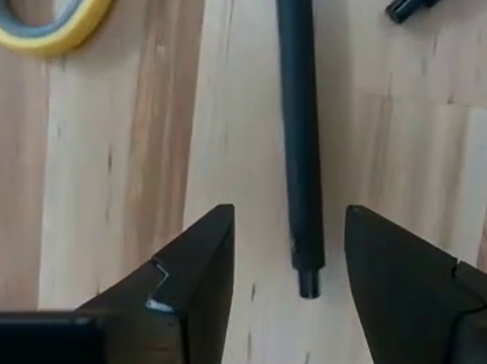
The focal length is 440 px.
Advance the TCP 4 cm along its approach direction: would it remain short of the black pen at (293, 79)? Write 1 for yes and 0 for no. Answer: 0
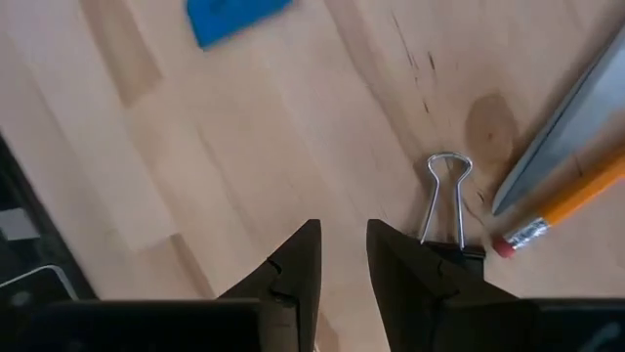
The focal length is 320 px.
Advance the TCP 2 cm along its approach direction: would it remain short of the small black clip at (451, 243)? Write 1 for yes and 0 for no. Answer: 0
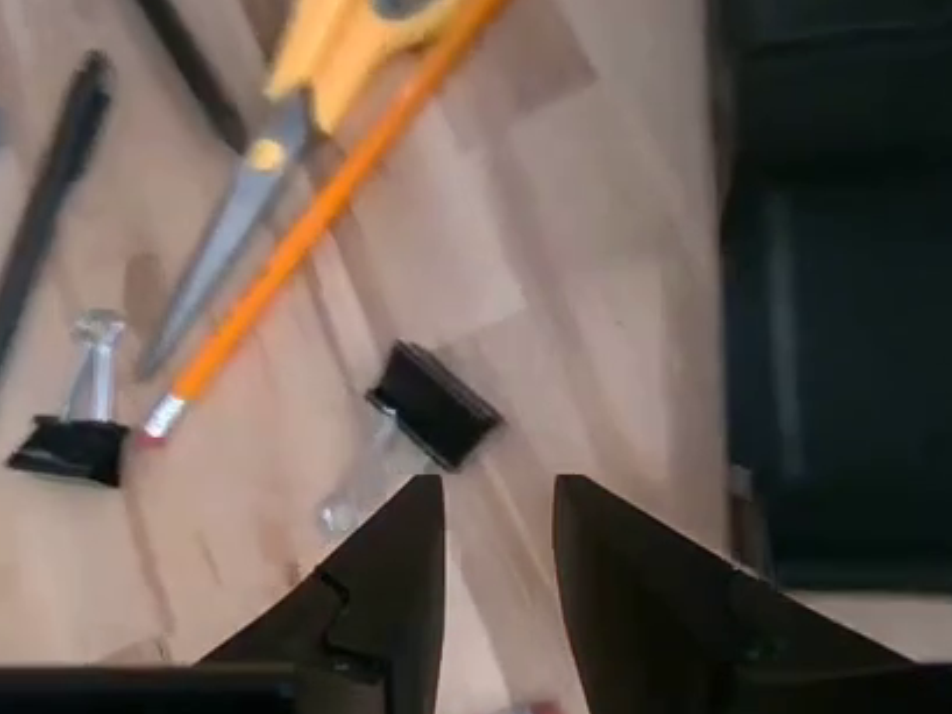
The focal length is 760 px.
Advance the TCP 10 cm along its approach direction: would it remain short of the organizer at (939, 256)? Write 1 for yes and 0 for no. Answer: 0
